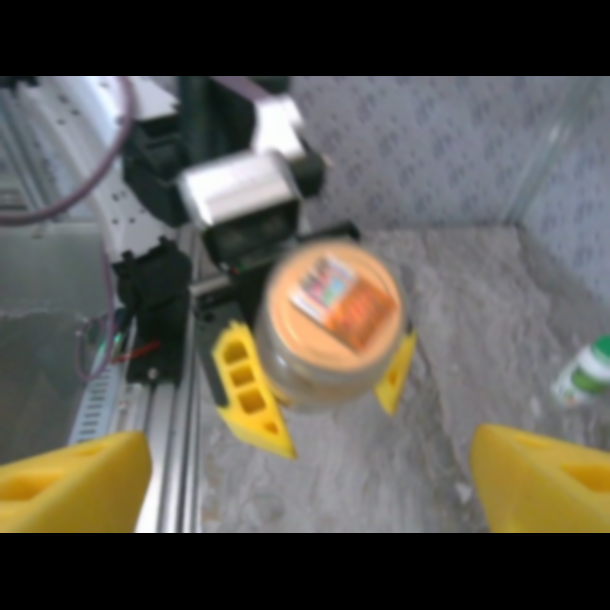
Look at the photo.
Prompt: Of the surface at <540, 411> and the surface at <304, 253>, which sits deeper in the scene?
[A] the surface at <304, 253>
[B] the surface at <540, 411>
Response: [B] the surface at <540, 411>

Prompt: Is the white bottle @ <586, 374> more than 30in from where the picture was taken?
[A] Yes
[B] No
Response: [B] No

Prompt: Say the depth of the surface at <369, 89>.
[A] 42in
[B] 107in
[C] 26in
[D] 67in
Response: [C] 26in

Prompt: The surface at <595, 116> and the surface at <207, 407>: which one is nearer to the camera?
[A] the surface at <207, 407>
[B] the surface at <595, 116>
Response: [A] the surface at <207, 407>

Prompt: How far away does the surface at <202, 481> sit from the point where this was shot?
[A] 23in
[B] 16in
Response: [B] 16in

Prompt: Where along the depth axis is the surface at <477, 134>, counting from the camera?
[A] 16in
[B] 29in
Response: [B] 29in

